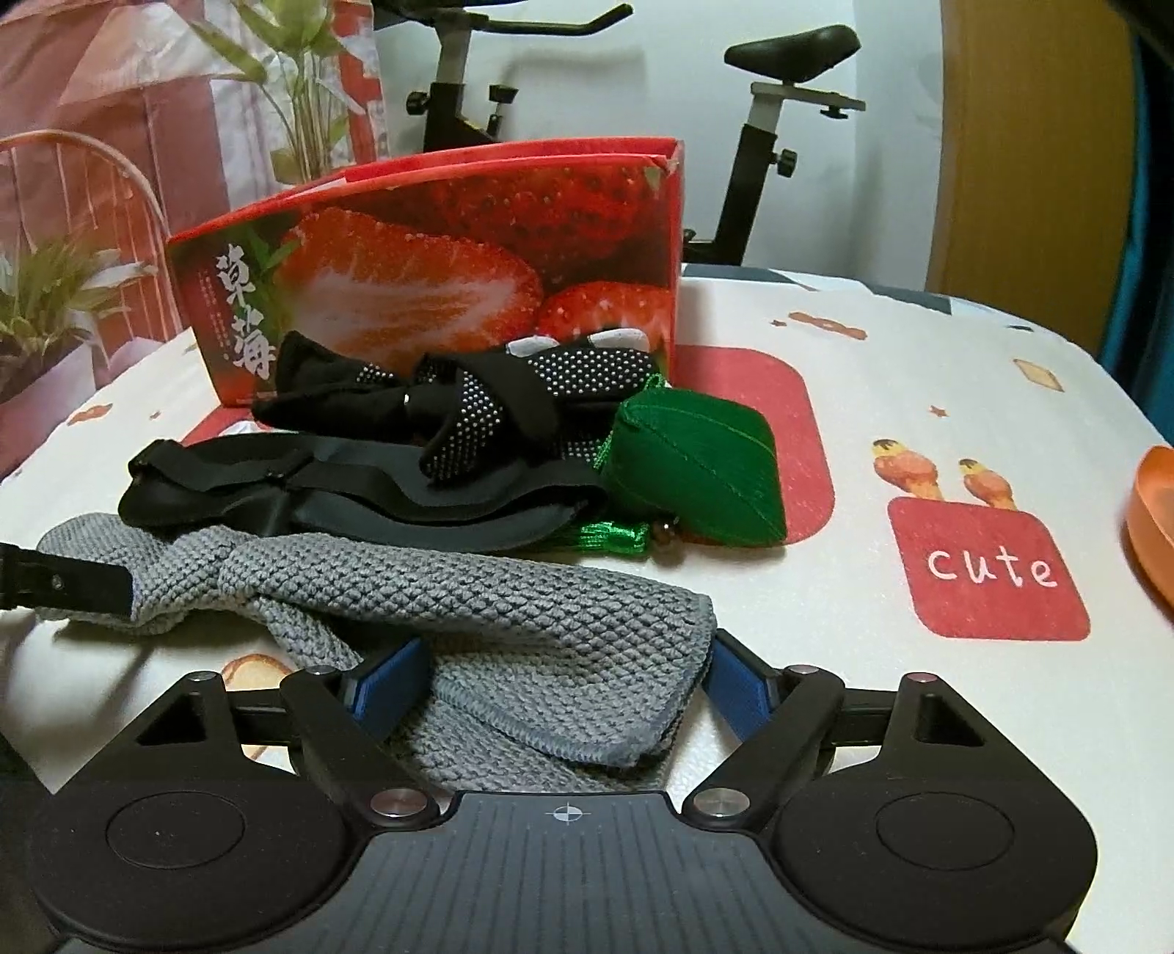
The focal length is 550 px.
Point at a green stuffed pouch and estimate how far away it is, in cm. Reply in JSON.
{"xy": [697, 470], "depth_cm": 16.7}
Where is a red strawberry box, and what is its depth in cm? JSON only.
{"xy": [440, 279], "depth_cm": 23.3}
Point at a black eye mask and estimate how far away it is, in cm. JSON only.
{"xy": [352, 499], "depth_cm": 19.0}
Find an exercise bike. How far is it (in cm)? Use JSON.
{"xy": [770, 110], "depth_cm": 67.8}
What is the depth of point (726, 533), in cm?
17.9
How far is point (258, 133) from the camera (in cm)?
50.4
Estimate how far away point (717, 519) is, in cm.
17.6
